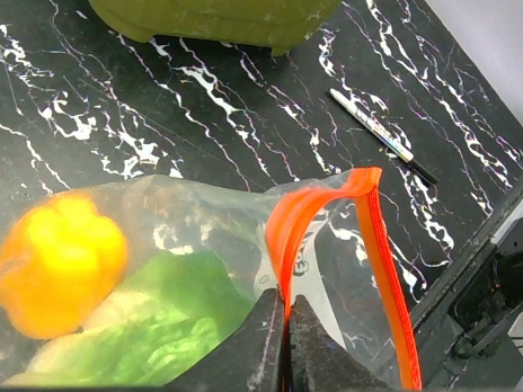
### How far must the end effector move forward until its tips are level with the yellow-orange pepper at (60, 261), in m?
about 0.08 m

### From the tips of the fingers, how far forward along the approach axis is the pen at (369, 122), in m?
about 0.37 m

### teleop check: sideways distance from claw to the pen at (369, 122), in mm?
right by 86 mm

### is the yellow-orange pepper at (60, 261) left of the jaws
yes

